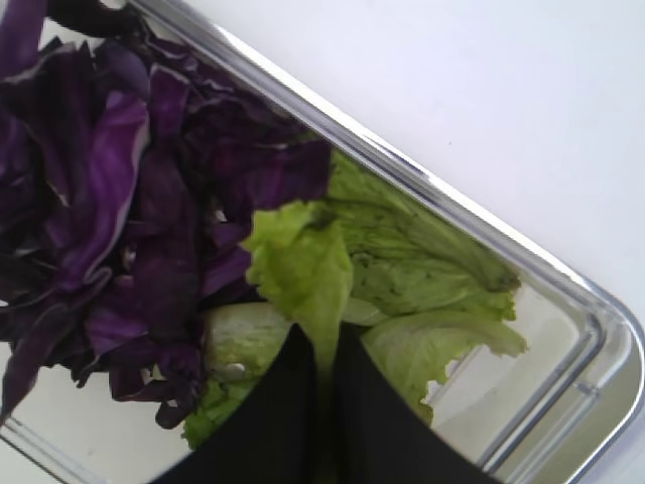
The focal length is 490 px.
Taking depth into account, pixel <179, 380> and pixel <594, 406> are 14.0 centimetres apart.
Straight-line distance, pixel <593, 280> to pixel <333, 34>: 12.4 centimetres.
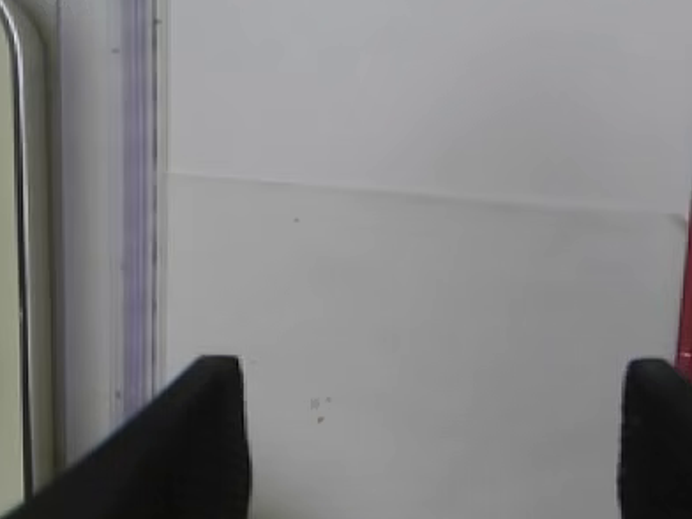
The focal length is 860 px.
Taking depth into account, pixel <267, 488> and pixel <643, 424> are 19.0 centimetres apart.
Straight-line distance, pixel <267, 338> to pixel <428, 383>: 5.0 centimetres.
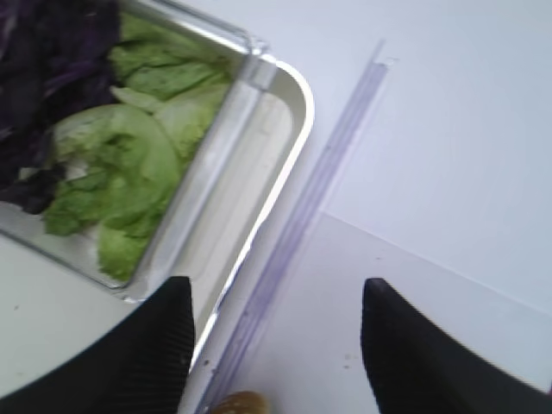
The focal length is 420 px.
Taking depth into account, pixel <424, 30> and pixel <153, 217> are 18.9 centimetres apart.
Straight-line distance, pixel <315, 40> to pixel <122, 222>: 15.2 centimetres.
